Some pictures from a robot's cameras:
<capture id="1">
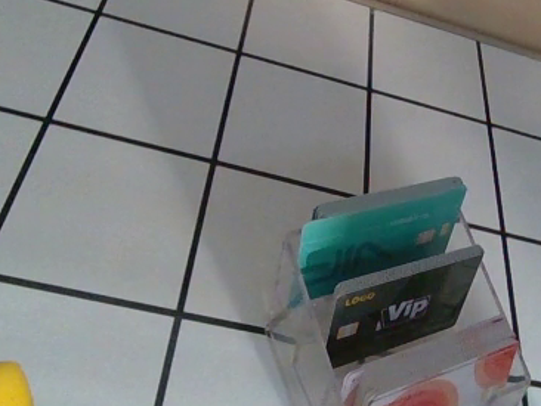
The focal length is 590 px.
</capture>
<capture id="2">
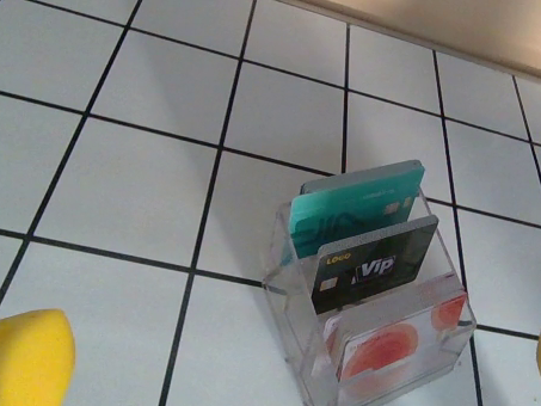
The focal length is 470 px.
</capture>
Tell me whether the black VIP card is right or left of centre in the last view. right
